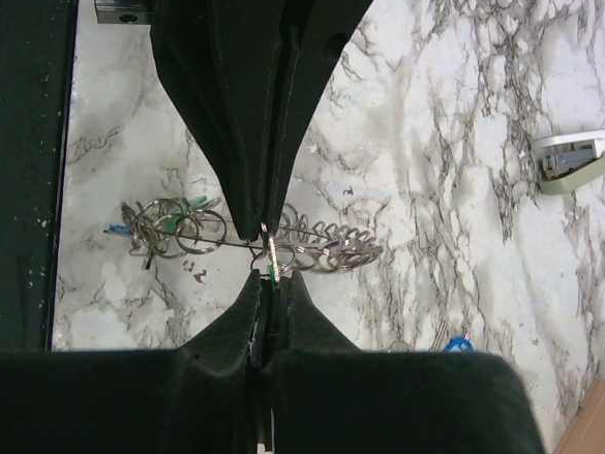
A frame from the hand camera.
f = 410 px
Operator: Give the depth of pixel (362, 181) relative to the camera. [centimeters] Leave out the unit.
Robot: 34.0
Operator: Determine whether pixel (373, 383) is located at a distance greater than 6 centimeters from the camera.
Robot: no
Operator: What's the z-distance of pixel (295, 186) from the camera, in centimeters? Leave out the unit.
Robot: 32.0
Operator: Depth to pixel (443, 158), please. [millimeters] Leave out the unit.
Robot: 368
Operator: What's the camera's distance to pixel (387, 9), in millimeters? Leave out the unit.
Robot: 356
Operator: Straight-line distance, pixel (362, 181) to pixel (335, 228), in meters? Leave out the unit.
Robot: 0.047
